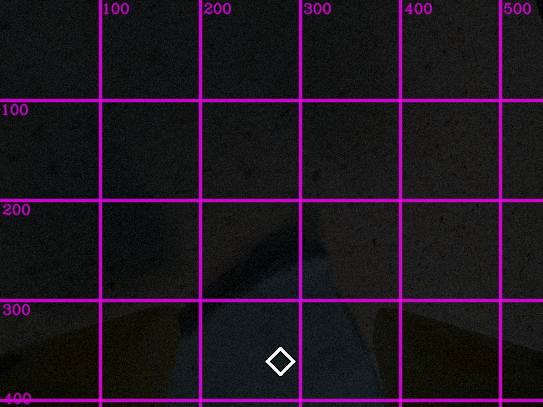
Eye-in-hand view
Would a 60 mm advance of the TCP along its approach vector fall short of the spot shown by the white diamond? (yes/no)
No.
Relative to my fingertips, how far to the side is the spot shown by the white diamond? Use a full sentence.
For the fingers to line up with the spot shown by the white diamond, the hand should shift 2 mm to the right.
